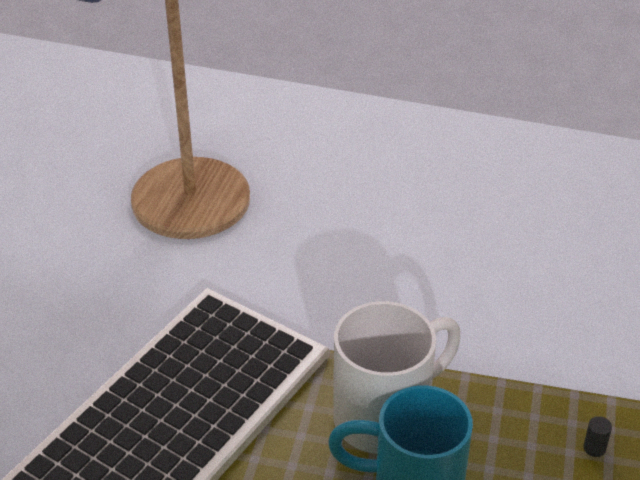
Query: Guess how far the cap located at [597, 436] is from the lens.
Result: 0.882m.
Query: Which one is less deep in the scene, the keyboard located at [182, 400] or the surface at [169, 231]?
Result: The keyboard located at [182, 400].
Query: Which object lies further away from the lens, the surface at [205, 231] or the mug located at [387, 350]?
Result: The surface at [205, 231].
